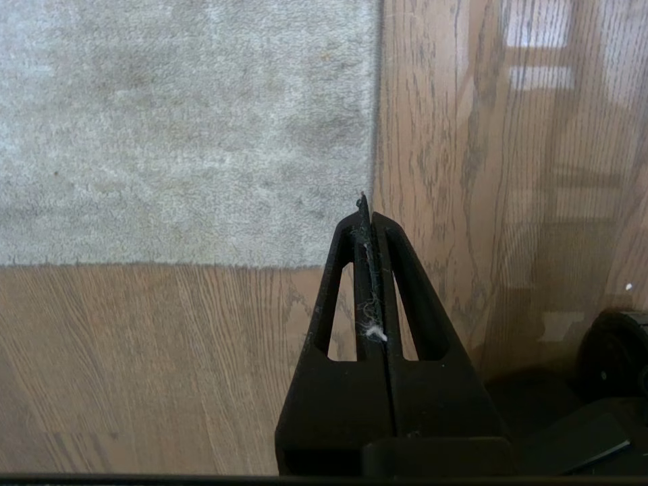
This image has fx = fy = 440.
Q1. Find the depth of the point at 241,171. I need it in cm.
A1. 45.3

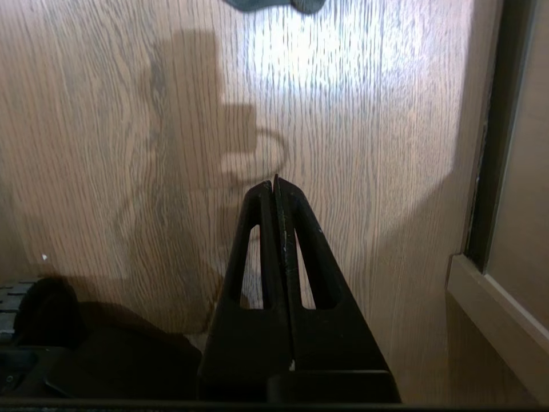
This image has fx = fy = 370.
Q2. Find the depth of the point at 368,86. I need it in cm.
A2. 45.3

